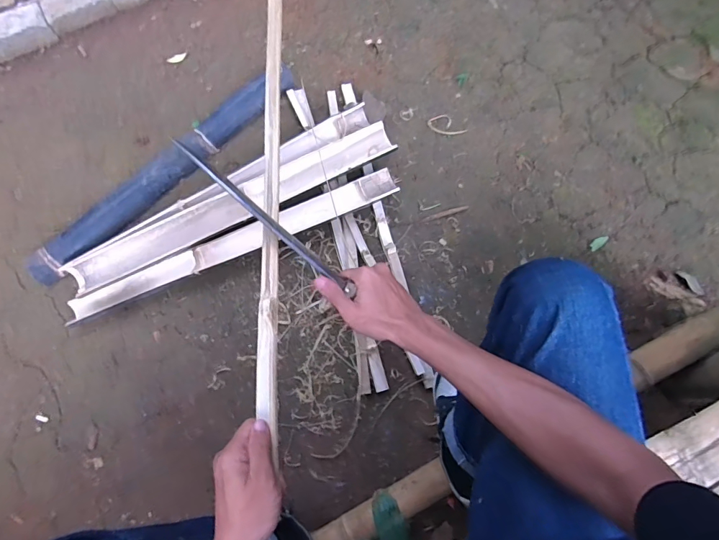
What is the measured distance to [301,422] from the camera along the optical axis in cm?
100.1

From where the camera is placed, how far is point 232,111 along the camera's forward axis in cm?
124.6

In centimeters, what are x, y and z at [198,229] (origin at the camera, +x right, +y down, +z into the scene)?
(-43.0, -11.0, 112.2)

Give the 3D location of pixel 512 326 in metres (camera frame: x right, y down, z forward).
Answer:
(0.161, 0.059, 0.442)

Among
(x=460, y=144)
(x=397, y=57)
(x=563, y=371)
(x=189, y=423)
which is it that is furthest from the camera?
(x=397, y=57)

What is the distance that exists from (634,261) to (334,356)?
2.718ft

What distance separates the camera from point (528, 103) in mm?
1268

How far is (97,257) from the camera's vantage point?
1.129 metres

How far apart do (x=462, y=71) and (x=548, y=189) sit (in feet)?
1.542

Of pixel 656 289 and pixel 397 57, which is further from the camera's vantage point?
pixel 397 57

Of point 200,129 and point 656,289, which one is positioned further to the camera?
point 200,129

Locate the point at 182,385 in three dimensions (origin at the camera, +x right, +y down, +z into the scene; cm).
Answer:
(-44.5, 28.9, 107.0)

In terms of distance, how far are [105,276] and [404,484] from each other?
0.924 m

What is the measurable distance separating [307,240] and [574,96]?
0.933 metres

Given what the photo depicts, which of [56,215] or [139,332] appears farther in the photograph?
[56,215]

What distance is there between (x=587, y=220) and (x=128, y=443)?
4.282ft

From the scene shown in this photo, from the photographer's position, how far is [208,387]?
105.9 centimetres

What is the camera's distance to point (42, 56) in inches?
56.24

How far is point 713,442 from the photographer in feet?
1.699

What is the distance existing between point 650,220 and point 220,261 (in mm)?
1186

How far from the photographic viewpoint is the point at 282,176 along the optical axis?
46.42 inches

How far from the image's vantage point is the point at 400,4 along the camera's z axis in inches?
54.37

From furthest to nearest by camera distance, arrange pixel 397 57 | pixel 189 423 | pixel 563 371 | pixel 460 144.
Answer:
pixel 397 57 > pixel 460 144 > pixel 189 423 > pixel 563 371
